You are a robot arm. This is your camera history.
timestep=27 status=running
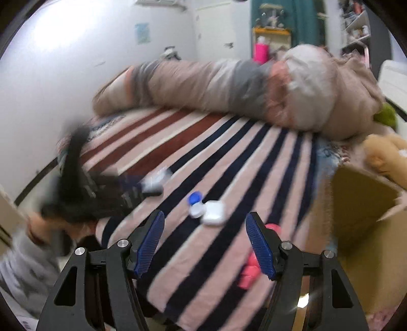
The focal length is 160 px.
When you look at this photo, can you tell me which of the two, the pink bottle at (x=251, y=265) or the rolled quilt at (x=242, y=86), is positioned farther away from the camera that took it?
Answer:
the rolled quilt
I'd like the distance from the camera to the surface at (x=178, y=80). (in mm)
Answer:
600 millimetres
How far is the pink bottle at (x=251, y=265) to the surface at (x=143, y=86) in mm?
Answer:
862 millimetres
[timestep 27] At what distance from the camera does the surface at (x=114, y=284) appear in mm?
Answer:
47 millimetres
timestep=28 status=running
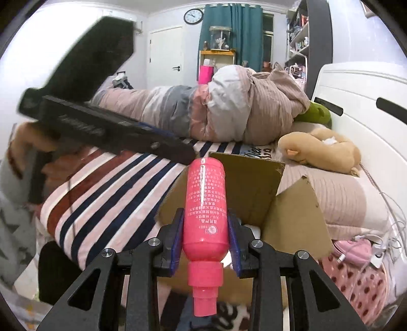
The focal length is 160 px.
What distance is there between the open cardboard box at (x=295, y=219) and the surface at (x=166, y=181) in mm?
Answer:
376 millimetres
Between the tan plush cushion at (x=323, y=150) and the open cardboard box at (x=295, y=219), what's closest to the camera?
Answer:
the open cardboard box
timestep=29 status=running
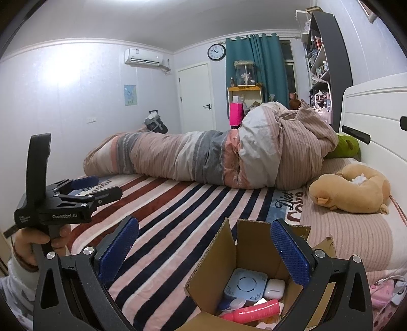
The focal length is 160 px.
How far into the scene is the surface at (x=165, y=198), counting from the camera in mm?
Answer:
691 millimetres
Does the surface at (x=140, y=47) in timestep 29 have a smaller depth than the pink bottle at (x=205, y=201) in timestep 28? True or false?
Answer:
false
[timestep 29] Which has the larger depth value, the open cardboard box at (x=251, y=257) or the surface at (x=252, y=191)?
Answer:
the surface at (x=252, y=191)
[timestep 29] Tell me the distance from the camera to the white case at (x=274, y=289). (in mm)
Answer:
237 millimetres
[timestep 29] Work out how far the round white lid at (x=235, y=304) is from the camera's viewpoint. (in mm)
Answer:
207 millimetres
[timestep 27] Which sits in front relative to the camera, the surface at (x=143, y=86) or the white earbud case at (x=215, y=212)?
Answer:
the white earbud case at (x=215, y=212)
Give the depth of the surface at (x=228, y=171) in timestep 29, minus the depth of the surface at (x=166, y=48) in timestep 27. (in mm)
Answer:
-1245 millimetres
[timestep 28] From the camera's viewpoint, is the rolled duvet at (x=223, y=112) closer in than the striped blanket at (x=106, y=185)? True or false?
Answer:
false
